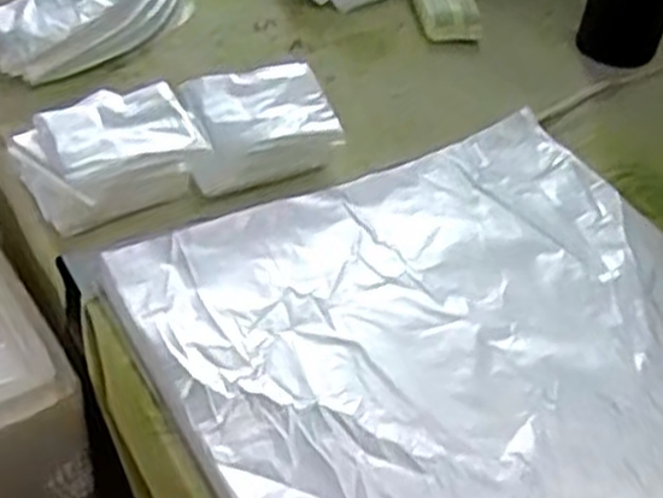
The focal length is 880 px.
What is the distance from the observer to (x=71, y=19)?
2.094 ft

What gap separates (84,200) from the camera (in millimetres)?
502

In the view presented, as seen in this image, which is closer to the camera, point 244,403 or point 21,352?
point 244,403

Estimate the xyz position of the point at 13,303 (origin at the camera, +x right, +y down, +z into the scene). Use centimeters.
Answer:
(-19.6, 3.3, 54.7)

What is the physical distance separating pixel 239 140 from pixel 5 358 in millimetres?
186

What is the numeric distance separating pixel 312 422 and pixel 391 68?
34.6 cm

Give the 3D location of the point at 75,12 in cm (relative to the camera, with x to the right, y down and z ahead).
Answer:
(-18.5, -17.0, 63.9)

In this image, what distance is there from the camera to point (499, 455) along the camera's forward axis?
402 millimetres

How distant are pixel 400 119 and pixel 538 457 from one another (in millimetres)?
298

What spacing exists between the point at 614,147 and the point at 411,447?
0.30 meters

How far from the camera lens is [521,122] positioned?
1.960 feet

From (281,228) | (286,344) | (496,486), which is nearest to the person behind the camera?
(496,486)

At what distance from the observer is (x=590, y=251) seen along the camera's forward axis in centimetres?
50.7

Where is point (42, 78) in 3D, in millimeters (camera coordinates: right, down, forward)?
(-207, -122, 635)

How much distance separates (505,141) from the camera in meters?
0.59

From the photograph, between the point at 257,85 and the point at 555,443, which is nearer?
the point at 555,443

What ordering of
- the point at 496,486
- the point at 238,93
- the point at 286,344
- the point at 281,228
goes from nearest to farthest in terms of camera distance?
the point at 496,486
the point at 286,344
the point at 281,228
the point at 238,93

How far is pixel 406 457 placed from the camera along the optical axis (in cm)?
40.1

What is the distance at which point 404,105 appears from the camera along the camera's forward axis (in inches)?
25.25

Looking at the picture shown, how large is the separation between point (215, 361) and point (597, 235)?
0.24 metres

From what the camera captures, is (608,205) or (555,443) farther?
(608,205)

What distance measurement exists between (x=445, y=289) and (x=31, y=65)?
34.4 cm

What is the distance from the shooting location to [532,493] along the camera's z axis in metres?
0.39
